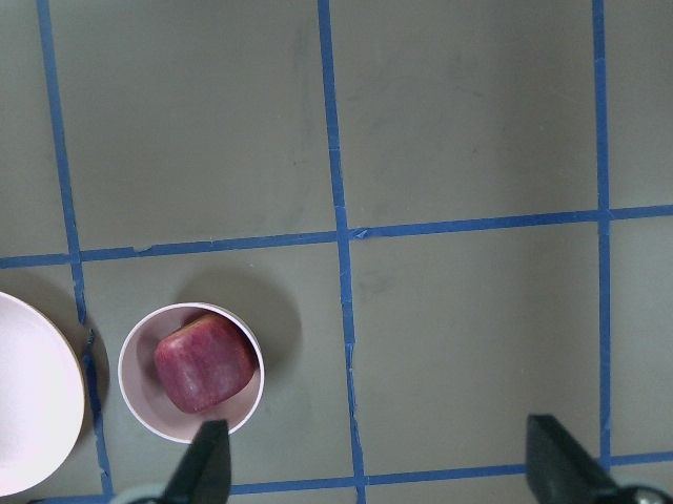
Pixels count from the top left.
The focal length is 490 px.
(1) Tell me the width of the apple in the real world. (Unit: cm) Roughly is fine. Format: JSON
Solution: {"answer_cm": 8}
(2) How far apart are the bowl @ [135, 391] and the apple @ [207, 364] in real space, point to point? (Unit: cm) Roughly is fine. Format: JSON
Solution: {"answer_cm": 7}
